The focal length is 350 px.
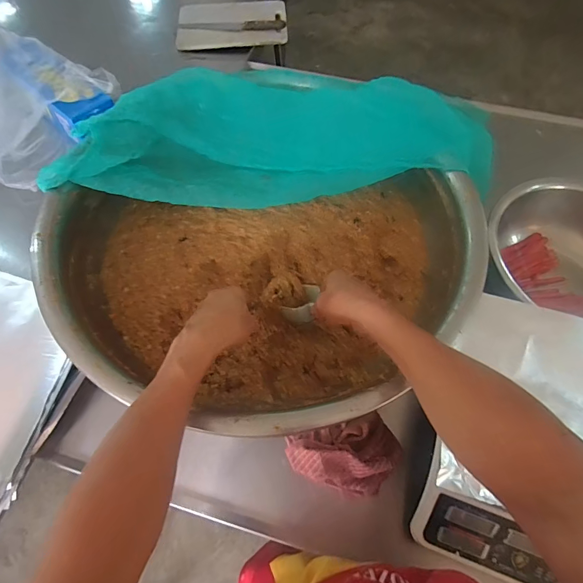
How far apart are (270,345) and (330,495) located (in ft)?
0.804

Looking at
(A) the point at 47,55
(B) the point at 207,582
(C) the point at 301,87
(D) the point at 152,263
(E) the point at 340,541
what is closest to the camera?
(E) the point at 340,541

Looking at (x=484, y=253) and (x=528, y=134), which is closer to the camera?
(x=484, y=253)

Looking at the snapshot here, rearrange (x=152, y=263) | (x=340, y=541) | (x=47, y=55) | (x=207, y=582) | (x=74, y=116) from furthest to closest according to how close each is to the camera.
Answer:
1. (x=207, y=582)
2. (x=47, y=55)
3. (x=74, y=116)
4. (x=152, y=263)
5. (x=340, y=541)

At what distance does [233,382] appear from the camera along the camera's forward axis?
57.1 centimetres

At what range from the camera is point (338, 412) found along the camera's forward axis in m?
0.401

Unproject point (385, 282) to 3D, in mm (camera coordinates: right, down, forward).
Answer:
(172, -16, 648)

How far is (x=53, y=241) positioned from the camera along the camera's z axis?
1.697 feet

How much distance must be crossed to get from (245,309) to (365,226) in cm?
32.6

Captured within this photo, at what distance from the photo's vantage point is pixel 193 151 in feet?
2.167

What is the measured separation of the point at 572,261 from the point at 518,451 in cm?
62.2

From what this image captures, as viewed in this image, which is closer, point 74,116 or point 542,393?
point 542,393

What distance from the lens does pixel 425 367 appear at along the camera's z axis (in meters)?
0.345

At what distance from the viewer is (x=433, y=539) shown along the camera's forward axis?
0.467m

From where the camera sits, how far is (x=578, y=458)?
0.257m

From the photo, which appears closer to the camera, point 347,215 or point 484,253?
point 484,253

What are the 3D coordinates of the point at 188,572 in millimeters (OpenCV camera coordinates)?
(-325, 888, 1112)

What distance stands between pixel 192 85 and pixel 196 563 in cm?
135.8

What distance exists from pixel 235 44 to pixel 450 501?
126.7 centimetres

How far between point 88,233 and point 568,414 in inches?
31.05

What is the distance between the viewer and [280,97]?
688 millimetres

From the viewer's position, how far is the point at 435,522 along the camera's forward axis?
46.5cm

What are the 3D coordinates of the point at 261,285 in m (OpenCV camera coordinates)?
(-0.054, -0.011, 0.626)
